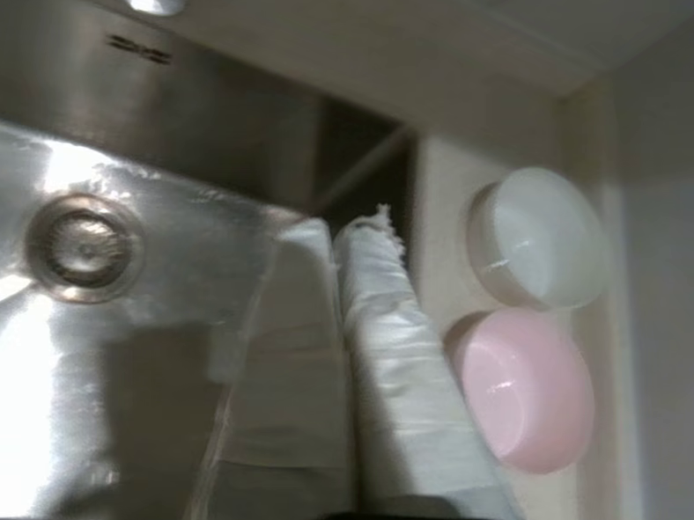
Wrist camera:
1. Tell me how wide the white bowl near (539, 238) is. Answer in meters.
0.121
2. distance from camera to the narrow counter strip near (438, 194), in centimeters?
50.2
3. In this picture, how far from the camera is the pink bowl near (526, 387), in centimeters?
45.1
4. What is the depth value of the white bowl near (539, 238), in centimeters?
47.3
